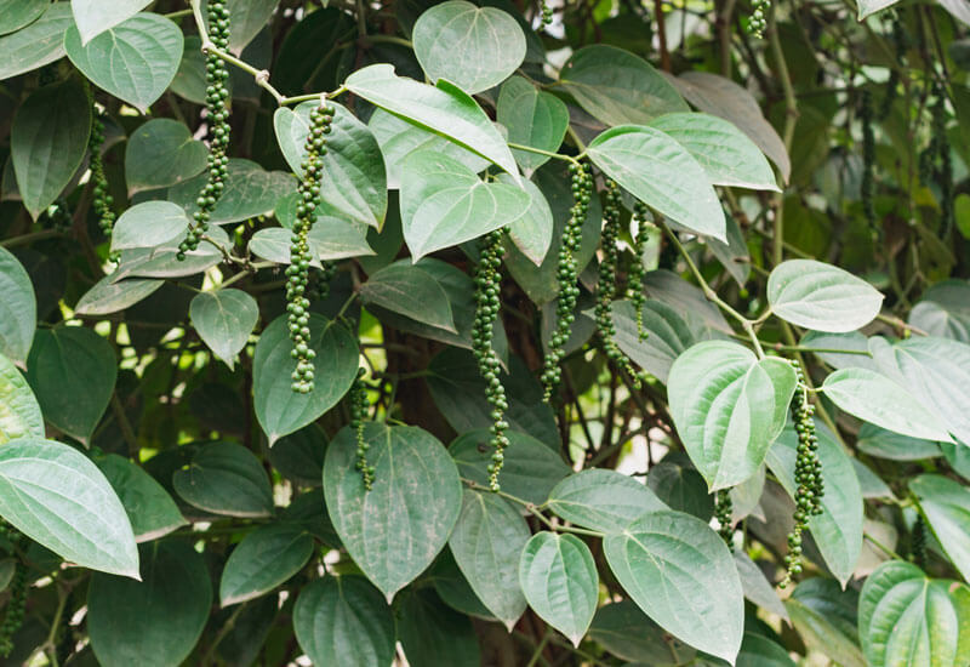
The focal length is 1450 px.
distance the green leaf at pixel 392,501 to the curved peppercorn string at pixel 303,246:
17.7 cm.
line length the surface at 11,421 to the surface at 92,371:
11.8 cm.
viewer distance to the green leaf at pixel 392,501:
80.4 cm.
larger camera distance the surface at 92,371 or the curved peppercorn string at pixel 303,246:
The surface at 92,371.
the surface at 3,309 depth:
77.0 cm.
